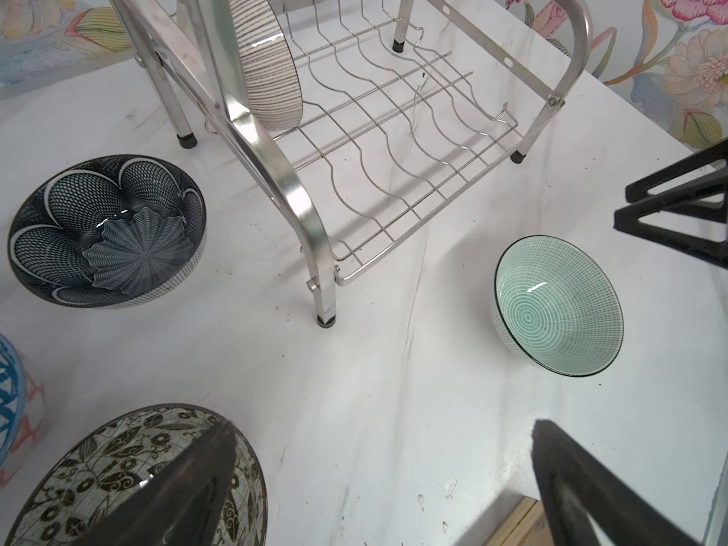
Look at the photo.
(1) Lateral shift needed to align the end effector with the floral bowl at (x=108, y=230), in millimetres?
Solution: My estimate is 221 millimetres left.
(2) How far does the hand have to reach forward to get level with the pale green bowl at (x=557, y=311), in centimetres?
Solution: Still 19.1 centimetres.
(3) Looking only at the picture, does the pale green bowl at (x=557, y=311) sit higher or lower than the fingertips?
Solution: In the picture, the pale green bowl at (x=557, y=311) appears higher than the fingertips.
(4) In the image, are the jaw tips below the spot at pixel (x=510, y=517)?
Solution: No.
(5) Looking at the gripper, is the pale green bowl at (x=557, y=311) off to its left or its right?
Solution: The answer is right.
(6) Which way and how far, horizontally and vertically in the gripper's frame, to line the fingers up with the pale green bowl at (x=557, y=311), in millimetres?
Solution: Move 176 millimetres right and 89 millimetres down.
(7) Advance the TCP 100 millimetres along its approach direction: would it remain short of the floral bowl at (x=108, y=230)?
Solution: yes
